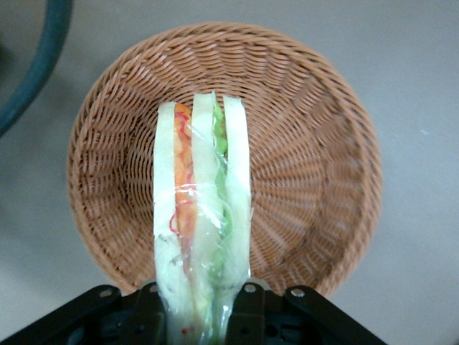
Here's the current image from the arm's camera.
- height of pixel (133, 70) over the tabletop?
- approximately 5.0 centimetres
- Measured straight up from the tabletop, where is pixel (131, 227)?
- approximately 1.9 centimetres
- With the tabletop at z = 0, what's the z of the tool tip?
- approximately 15.4 centimetres
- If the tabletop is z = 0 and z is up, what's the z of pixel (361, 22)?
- approximately 0.0 centimetres
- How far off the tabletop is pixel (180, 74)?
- approximately 2.2 centimetres
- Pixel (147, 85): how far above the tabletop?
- approximately 3.0 centimetres
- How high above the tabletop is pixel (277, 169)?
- approximately 1.7 centimetres
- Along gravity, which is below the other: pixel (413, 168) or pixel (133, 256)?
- pixel (413, 168)
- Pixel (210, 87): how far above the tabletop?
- approximately 1.6 centimetres
